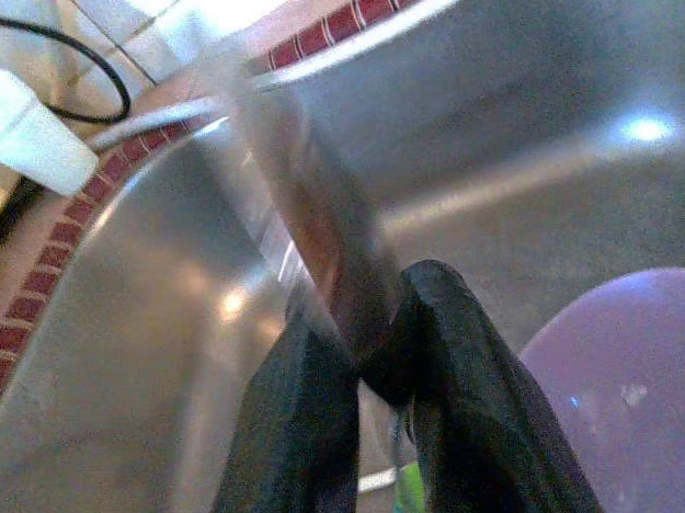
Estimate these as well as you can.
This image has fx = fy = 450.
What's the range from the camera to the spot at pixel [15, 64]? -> 32.0 centimeters.
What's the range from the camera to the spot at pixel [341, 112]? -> 24.9 centimeters.
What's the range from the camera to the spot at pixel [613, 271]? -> 23.8 centimeters.
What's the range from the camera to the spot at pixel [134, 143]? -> 29.6 centimeters.
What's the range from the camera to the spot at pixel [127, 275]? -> 30.6 centimeters.
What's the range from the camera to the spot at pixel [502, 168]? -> 27.7 centimeters.
